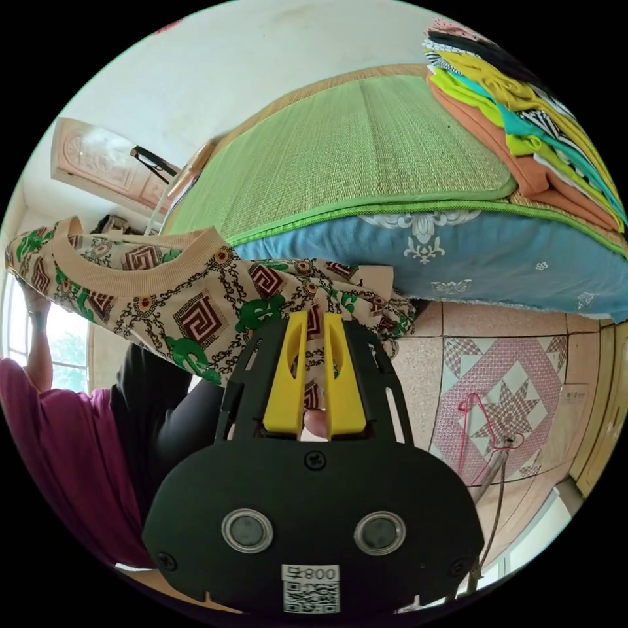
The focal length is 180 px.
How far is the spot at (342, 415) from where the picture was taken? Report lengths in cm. around 6.3 cm
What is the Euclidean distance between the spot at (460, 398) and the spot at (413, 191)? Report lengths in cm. around 71.5 cm
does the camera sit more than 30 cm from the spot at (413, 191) no
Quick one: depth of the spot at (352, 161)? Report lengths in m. around 0.225 m
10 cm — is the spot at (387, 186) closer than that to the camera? no
